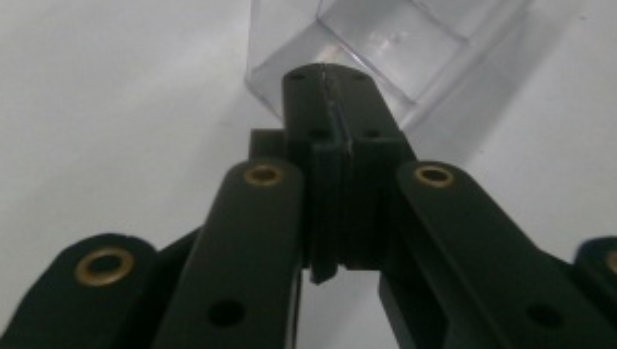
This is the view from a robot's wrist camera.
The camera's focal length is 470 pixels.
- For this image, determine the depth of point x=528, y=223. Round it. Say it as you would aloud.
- seven inches
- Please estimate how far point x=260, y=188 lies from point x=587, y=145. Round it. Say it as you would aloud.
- six inches
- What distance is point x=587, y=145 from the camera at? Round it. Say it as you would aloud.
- eight inches
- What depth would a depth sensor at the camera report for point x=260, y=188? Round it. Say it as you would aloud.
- three inches
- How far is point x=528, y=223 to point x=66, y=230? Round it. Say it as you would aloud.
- six inches
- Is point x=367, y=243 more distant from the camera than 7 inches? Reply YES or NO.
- NO
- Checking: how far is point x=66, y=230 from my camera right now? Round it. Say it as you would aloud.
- six inches
